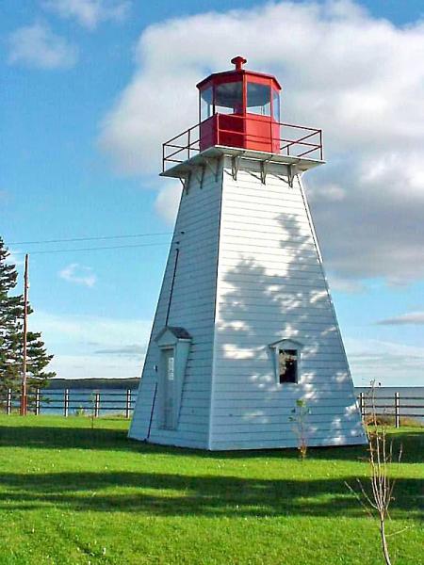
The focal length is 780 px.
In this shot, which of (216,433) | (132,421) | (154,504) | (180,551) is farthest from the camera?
(132,421)

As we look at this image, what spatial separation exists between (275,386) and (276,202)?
14.6 feet

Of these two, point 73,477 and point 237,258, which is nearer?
point 73,477

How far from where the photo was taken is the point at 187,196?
20.1 metres

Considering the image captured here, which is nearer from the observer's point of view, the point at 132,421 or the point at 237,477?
the point at 237,477

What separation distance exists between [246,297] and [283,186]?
315 cm

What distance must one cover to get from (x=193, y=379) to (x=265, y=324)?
6.80ft

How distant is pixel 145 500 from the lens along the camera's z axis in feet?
33.3

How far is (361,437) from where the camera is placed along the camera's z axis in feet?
60.8

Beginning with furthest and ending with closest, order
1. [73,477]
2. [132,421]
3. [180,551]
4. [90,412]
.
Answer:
[90,412] → [132,421] → [73,477] → [180,551]

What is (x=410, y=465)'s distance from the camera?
1409 cm

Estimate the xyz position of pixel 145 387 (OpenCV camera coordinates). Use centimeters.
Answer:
(-171, 271, 2005)

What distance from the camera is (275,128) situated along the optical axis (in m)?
19.1

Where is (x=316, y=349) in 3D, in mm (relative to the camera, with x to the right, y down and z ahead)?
(2464, 1594, 18406)

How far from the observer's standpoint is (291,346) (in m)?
18.0

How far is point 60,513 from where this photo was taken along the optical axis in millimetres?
9273

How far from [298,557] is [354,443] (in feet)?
35.8

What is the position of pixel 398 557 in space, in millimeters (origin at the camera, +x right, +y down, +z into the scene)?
(1866, 2764, 7801)

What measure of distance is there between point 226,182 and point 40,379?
2595 centimetres

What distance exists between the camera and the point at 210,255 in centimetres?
1809

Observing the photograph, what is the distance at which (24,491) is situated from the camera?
35.1ft

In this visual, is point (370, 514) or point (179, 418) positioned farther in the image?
point (179, 418)

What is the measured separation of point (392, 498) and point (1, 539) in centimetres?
512
